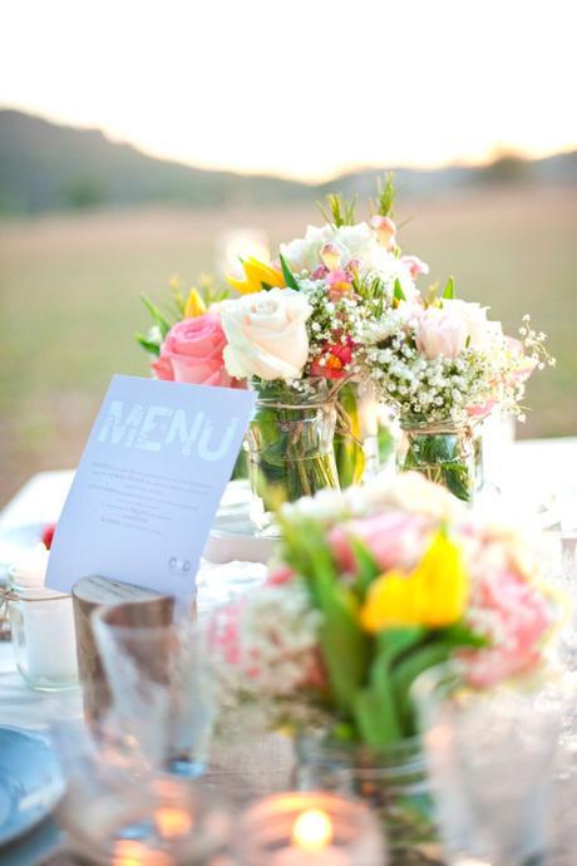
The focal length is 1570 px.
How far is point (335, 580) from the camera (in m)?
0.970
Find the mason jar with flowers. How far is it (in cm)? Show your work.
Pixel: (447, 380)
Endpoints: (449, 280), (457, 496)
Size in pixels = sqrt((457 - 449)**2 + (496 - 280)**2) = 216 px
True size ~ 18.6 cm
Depth = focal length * true size / size in pixels = 1570 * 18.6 / 216 = 135.2 cm
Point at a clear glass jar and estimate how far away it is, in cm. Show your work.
Pixel: (289, 449)
Endpoints: (267, 535), (319, 384)
Size in pixels = sqrt((319 - 267)**2 + (535 - 384)**2) = 160 px
True size ~ 14.3 cm
Depth = focal length * true size / size in pixels = 1570 * 14.3 / 160 = 140.3 cm
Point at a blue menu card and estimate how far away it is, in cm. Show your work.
Pixel: (149, 483)
Endpoints: (67, 591), (205, 388)
Size in pixels = sqrt((205 - 67)**2 + (591 - 388)**2) = 245 px
True size ~ 19.3 cm
Depth = focal length * true size / size in pixels = 1570 * 19.3 / 245 = 123.7 cm
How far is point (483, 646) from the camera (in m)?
0.959
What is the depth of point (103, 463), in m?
1.274
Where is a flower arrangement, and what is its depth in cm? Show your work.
Pixel: (340, 352)
Endpoints: (137, 336), (524, 385)
Size in pixels = sqrt((524 - 137)**2 + (385 - 336)**2) = 390 px
True size ~ 34.4 cm
Depth = focal length * true size / size in pixels = 1570 * 34.4 / 390 = 138.5 cm
